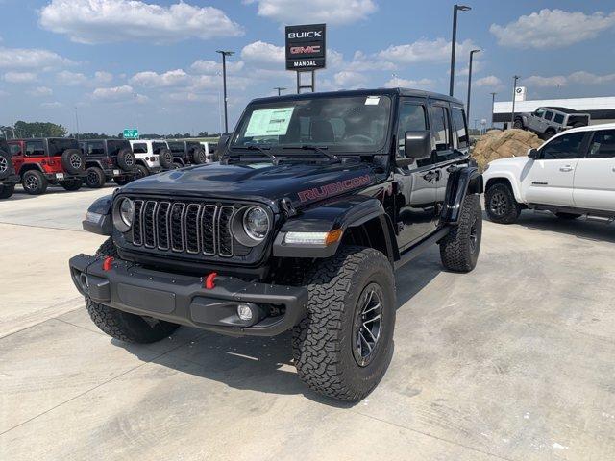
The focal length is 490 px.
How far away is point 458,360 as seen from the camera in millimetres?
3445

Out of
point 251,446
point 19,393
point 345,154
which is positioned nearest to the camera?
point 251,446

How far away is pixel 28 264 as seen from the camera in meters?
6.27

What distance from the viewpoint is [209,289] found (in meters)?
2.55

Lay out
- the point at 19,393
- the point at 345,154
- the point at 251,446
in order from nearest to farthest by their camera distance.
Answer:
the point at 251,446
the point at 19,393
the point at 345,154

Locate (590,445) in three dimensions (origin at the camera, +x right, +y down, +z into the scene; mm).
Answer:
(1454, 1103, 2502)

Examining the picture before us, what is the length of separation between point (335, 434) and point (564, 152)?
6.84m

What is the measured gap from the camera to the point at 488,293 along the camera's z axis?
4.93 m

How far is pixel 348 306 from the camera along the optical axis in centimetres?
264

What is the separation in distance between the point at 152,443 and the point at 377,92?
2.95 m

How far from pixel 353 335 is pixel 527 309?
8.10 ft

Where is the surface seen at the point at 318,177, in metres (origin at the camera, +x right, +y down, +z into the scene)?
(0.07, -0.34, 3.13)

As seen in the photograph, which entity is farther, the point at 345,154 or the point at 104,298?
the point at 345,154

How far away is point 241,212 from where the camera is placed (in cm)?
268

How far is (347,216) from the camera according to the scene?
2.74 m

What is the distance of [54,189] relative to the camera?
17.4 m

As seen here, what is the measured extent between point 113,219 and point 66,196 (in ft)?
43.3

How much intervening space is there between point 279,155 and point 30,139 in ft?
47.9

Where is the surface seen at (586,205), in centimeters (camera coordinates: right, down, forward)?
(421, -38, 735)

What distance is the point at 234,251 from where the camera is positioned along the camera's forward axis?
8.84 ft

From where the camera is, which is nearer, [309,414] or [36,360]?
[309,414]

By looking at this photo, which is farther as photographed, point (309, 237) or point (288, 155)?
point (288, 155)

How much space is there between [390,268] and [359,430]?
0.98 meters
